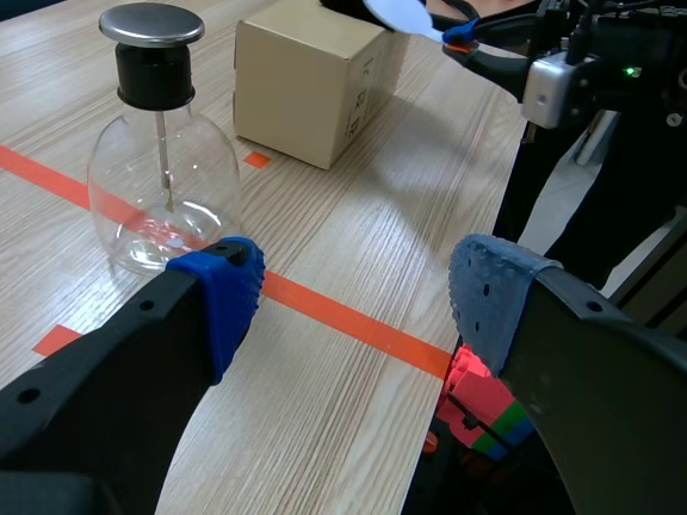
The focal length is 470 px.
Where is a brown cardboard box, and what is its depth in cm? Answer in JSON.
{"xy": [317, 68], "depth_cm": 35.6}
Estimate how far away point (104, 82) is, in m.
0.475
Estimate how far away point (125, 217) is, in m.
0.270
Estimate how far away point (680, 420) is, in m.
0.068
